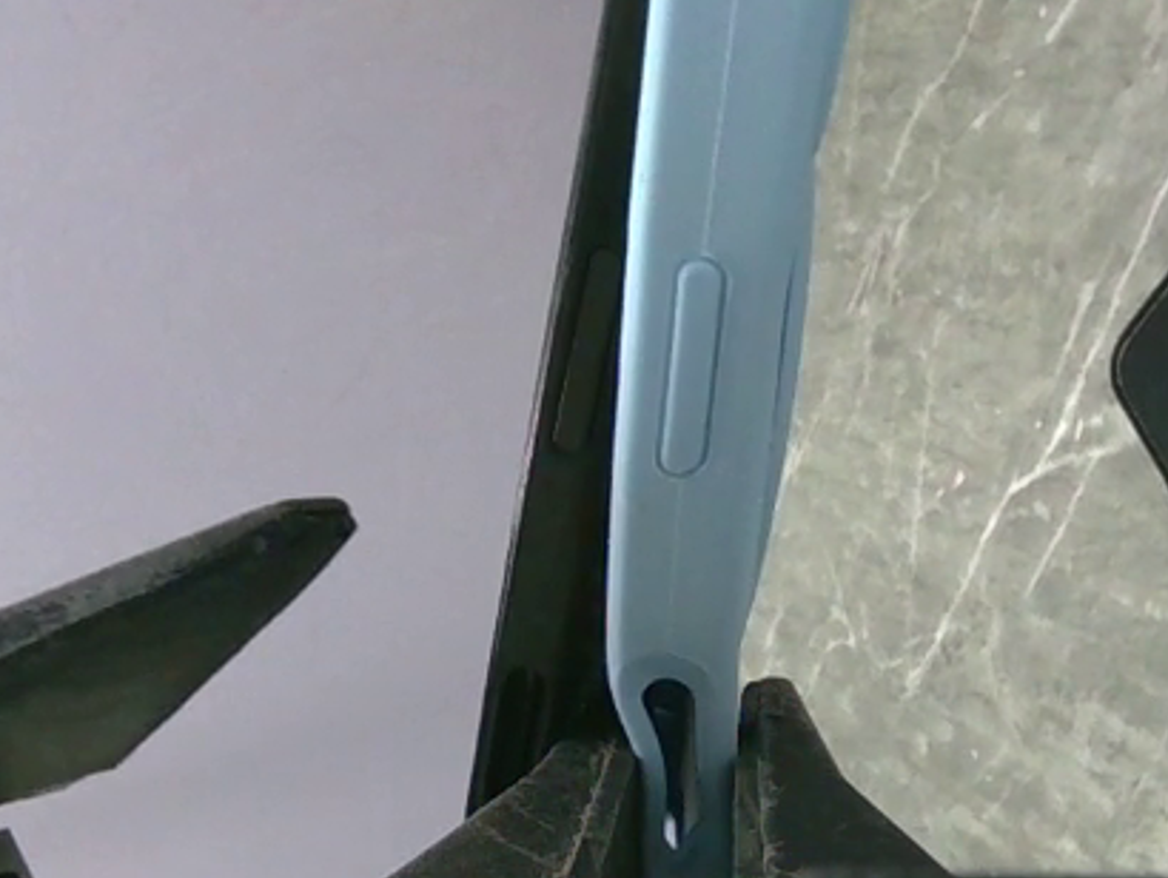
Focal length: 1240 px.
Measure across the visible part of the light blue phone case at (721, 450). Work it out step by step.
Actual size ≈ 1.3 cm
Edges: (618, 438), (782, 458)
Apparent size = √((782 - 618)² + (458 - 438)²) = 165 px
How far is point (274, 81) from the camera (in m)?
0.609
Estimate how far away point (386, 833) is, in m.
0.811
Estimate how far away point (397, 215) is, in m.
0.659
